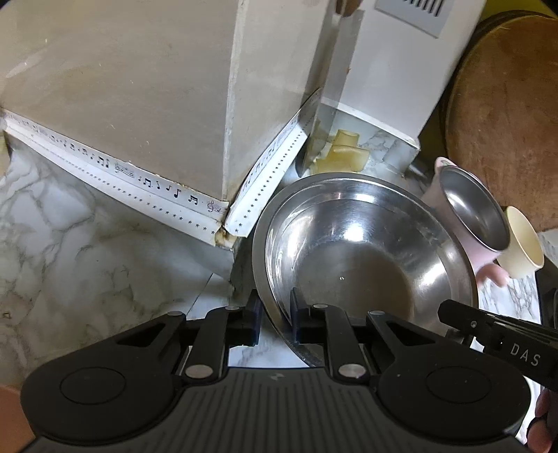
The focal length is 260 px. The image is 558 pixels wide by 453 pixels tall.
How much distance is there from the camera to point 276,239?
0.185 metres

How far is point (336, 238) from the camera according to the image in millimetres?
223

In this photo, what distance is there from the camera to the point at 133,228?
214mm

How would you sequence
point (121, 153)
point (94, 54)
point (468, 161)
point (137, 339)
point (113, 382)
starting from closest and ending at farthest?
1. point (113, 382)
2. point (137, 339)
3. point (94, 54)
4. point (121, 153)
5. point (468, 161)

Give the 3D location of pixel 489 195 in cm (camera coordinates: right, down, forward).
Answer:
(28.1, -4.9, 25.8)

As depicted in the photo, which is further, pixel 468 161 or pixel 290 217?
pixel 468 161

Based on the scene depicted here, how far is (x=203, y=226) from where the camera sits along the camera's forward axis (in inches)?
6.74

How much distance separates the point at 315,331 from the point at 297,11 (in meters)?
0.167

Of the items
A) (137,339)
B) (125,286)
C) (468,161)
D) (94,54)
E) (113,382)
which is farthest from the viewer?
(468,161)

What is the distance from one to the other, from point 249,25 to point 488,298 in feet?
1.250

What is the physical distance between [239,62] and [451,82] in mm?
284

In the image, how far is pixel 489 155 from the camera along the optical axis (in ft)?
0.854

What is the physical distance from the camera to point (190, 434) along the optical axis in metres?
0.039

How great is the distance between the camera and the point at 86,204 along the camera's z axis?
0.724 ft

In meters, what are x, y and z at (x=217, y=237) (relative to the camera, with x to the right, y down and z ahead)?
(-0.039, 0.003, 0.170)

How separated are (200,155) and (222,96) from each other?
4.2 cm

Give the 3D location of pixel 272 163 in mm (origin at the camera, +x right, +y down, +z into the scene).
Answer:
(-3, -58, 215)

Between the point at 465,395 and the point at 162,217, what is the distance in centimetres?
18.8

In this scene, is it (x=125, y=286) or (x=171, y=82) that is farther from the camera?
(x=125, y=286)

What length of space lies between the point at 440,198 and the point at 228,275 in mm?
218

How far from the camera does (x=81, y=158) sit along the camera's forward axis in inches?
7.25

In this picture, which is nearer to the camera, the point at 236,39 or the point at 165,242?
the point at 236,39

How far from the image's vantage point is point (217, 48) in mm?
84
